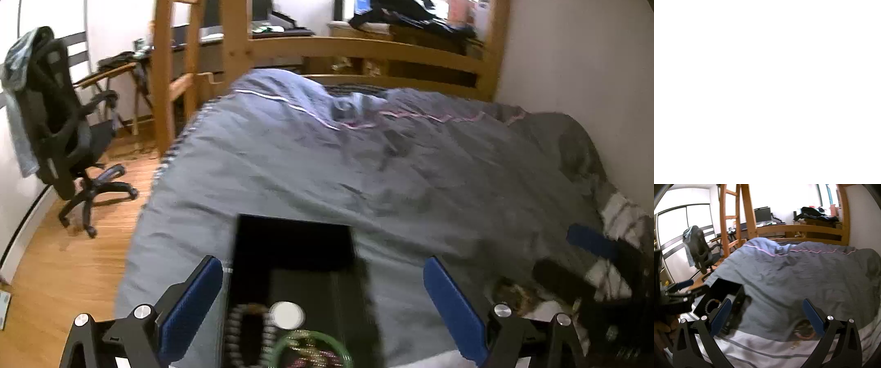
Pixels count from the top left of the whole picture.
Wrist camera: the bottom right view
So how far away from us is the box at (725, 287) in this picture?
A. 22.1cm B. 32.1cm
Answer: B
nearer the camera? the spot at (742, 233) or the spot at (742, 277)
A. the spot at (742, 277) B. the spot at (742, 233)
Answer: A
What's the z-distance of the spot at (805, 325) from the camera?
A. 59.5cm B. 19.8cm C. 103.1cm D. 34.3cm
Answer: B
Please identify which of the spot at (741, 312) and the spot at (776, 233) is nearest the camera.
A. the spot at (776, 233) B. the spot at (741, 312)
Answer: B
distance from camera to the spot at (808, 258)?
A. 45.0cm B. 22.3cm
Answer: A
